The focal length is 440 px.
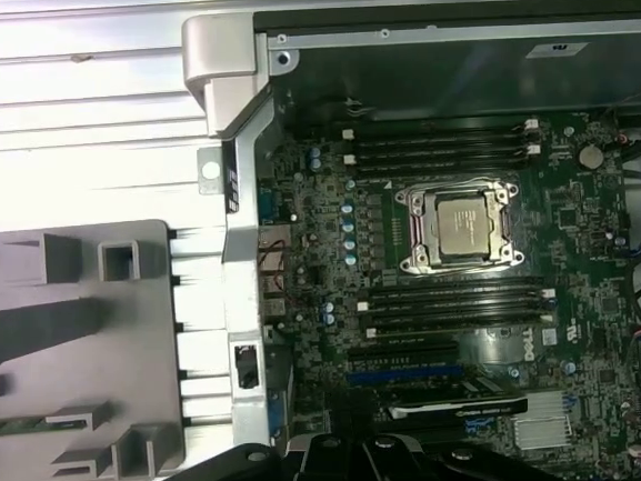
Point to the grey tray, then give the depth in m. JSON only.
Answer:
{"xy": [136, 461], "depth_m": 0.335}

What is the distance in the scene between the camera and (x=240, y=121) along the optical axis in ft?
0.717

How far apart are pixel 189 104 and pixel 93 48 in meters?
0.097

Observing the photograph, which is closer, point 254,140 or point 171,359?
point 254,140

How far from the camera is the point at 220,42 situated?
210 millimetres

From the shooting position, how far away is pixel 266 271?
330mm

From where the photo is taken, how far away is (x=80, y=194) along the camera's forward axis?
0.374 m

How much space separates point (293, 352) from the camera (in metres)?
0.351

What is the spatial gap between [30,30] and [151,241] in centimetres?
21.4

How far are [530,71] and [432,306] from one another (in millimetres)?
182

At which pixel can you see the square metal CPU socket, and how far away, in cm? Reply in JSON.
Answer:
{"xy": [462, 226], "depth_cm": 35.2}

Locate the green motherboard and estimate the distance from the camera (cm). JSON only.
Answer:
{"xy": [323, 251], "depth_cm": 35.6}

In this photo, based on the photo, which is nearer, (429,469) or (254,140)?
(429,469)

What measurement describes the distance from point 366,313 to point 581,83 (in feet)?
0.741

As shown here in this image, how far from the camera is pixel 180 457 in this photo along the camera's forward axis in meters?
0.361

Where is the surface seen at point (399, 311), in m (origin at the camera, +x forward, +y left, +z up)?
(0.353, -0.063, -0.057)

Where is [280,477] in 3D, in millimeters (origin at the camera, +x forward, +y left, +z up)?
(108, 10, -59)

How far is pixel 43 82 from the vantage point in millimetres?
378

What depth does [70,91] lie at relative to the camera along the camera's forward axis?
1.242ft

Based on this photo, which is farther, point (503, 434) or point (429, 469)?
point (503, 434)
